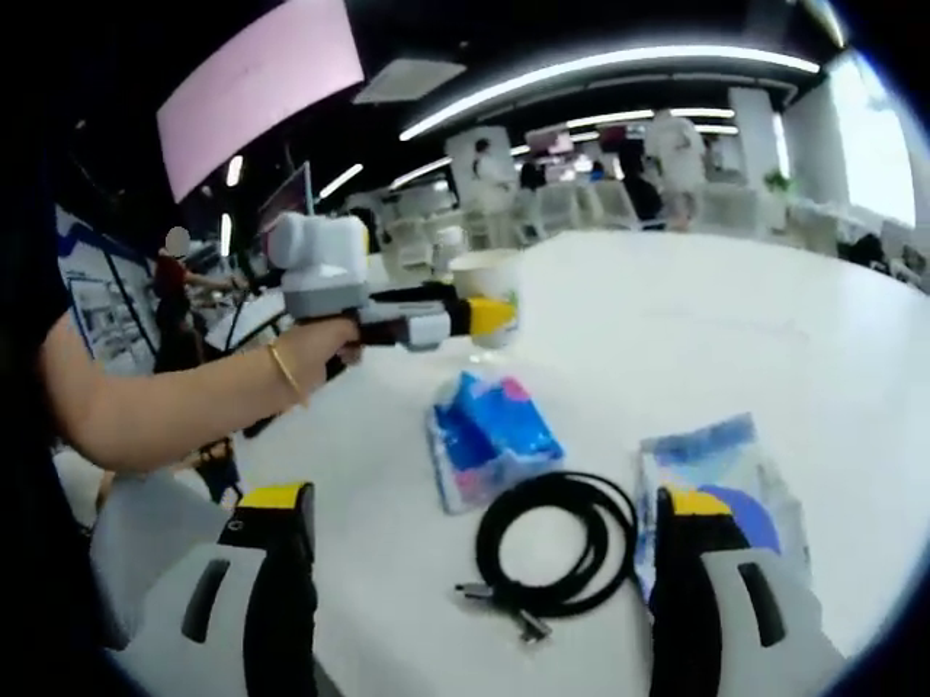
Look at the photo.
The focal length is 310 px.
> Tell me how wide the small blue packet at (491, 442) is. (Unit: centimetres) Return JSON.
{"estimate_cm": 10.9}
